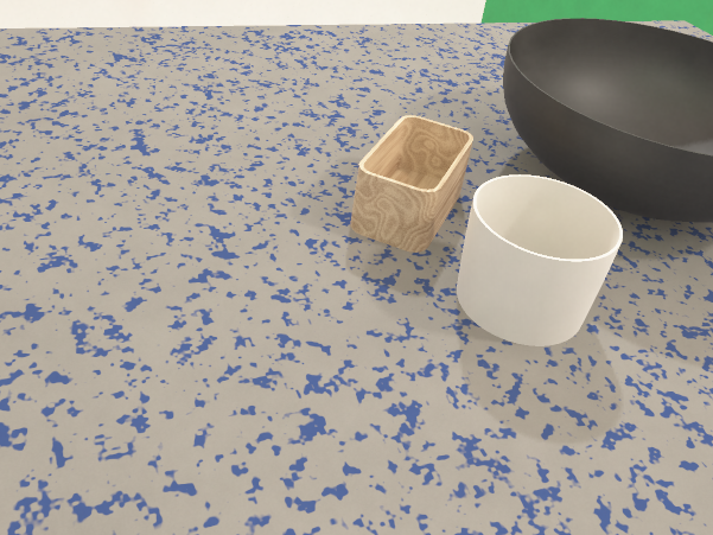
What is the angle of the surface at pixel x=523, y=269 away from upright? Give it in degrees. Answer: about 2°
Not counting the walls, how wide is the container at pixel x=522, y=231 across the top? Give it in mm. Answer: about 72mm
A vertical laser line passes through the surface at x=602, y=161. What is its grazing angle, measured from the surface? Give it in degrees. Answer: about 13°
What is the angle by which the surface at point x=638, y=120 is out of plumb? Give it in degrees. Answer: about 55°
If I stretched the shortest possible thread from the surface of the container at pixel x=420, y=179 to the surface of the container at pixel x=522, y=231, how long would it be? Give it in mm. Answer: about 24mm
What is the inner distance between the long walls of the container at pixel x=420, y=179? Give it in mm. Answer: about 44mm
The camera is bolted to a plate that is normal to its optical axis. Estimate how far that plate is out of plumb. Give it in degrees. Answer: about 38°
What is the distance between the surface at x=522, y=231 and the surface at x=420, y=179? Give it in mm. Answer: about 93mm
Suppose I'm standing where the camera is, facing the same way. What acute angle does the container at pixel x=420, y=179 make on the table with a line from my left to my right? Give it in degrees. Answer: about 67°
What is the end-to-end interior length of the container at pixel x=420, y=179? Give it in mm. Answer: about 80mm
